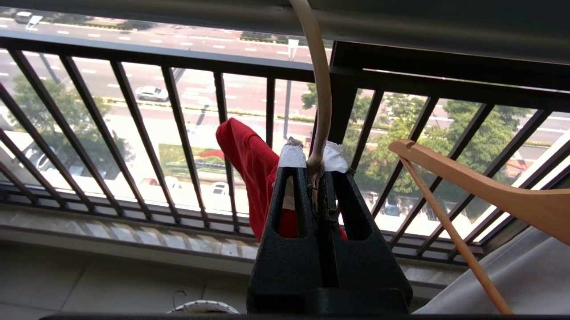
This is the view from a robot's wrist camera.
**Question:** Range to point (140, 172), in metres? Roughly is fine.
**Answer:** The camera is separated from point (140, 172) by 1.06 metres.

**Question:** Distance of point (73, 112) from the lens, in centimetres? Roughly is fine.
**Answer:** From the viewpoint of this photo, point (73, 112) is 86 centimetres away.

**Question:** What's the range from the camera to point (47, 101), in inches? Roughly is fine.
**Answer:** The distance between the lens and point (47, 101) is 32 inches.

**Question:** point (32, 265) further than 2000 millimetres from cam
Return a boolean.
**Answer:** false

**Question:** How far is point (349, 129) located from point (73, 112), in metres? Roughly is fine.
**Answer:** As the crow flies, point (349, 129) to point (73, 112) is 0.82 metres.

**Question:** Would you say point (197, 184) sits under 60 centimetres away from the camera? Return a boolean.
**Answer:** false

